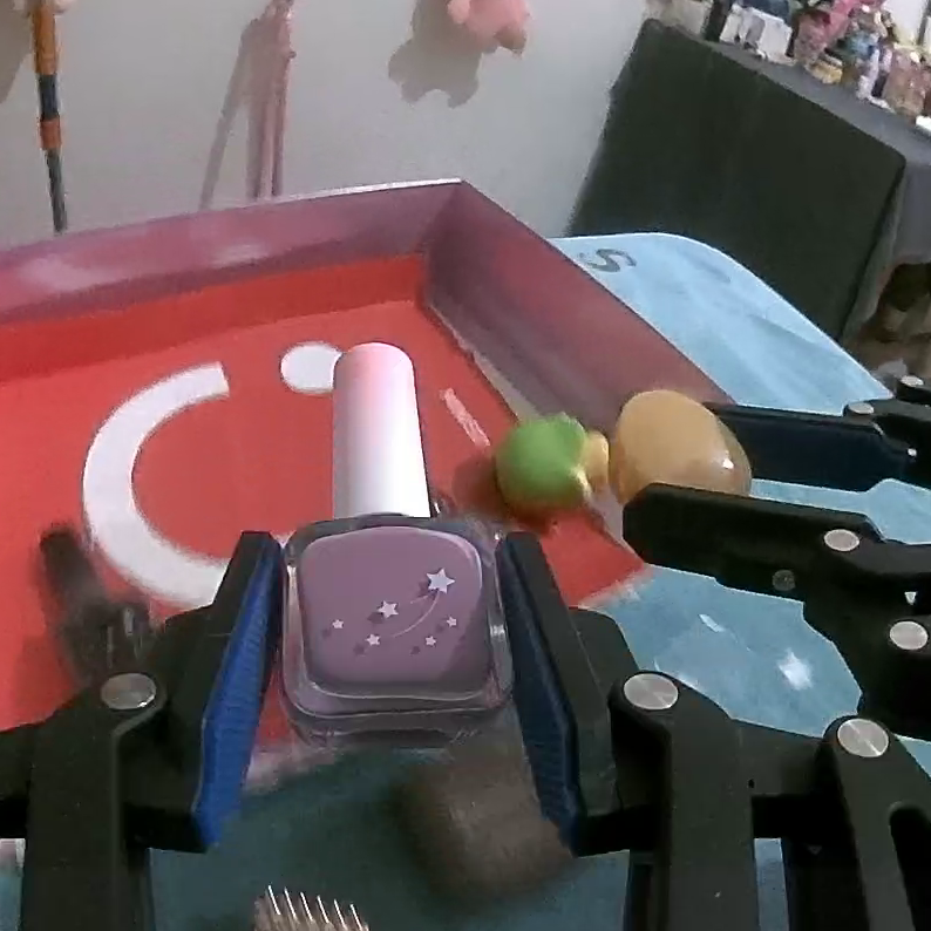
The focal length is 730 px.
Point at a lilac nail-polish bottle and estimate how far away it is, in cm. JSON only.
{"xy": [393, 644], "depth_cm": 10.2}
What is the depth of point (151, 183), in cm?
118.7
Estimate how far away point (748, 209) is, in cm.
117.7
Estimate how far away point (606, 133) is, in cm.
149.4
